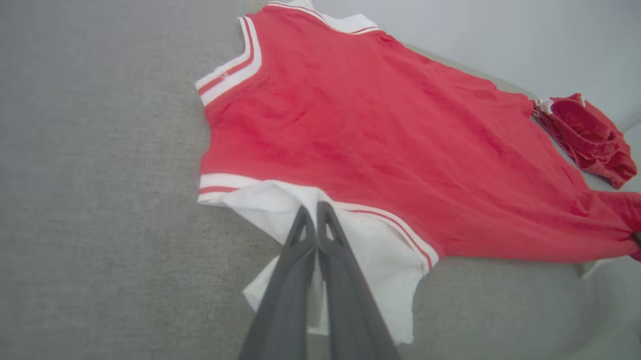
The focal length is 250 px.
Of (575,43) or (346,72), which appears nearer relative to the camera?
(346,72)

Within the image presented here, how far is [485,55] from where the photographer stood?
655mm

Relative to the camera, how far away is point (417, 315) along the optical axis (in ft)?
0.540

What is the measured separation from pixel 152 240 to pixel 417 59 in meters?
0.379

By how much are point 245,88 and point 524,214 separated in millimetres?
265

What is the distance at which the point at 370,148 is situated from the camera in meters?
0.209

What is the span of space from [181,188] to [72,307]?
0.238 ft

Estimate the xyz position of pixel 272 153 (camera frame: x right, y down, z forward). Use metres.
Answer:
(-0.033, -0.027, 0.172)

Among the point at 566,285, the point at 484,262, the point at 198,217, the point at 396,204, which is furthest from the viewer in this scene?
the point at 566,285

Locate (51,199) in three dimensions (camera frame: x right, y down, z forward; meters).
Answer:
(-0.136, 0.004, 0.119)

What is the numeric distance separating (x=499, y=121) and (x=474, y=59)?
0.481m

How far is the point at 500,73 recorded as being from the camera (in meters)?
0.698

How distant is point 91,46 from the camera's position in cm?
17.7

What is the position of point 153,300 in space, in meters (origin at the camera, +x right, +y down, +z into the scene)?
(-0.080, 0.053, 0.117)

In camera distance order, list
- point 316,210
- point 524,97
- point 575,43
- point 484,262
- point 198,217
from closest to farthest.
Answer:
point 316,210
point 198,217
point 484,262
point 524,97
point 575,43

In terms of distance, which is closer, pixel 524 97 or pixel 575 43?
pixel 524 97

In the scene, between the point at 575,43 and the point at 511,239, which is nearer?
the point at 511,239

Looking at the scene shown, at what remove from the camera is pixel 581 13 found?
22.84 inches

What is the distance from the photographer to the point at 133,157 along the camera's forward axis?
0.142 m

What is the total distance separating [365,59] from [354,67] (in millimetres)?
32

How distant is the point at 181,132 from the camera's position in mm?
160

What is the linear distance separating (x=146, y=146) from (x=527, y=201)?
1.056ft

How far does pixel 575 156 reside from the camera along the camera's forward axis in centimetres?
35.5
